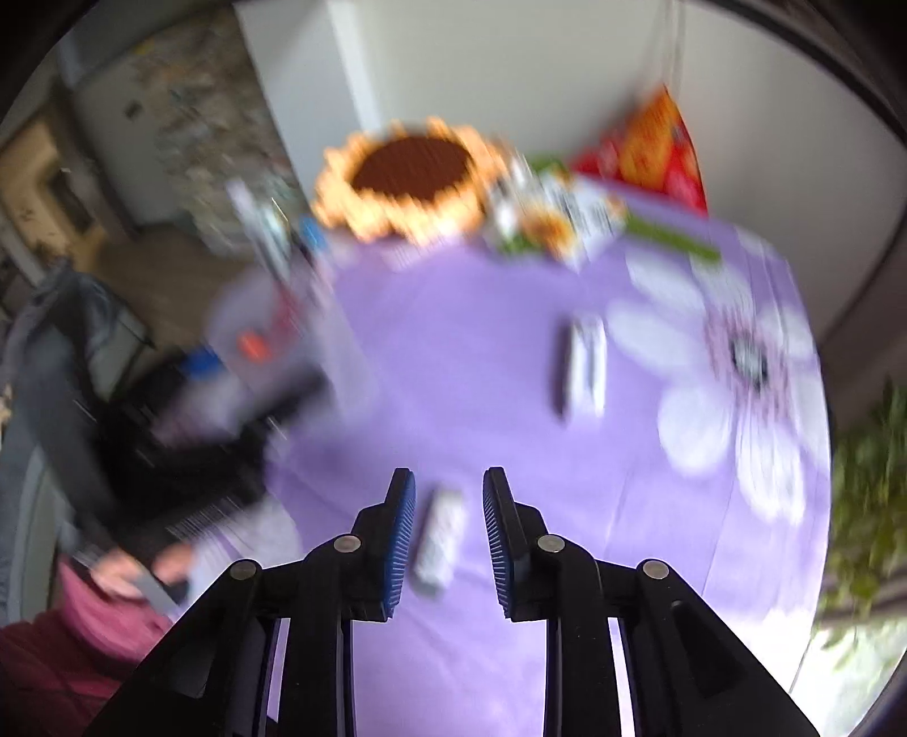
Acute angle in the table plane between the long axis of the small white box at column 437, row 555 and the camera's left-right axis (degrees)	75
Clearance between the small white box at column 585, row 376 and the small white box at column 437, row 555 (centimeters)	7.8
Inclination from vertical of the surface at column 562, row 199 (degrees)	82
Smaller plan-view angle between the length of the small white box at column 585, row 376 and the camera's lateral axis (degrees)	78
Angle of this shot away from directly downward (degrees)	33
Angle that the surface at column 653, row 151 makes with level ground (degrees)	51
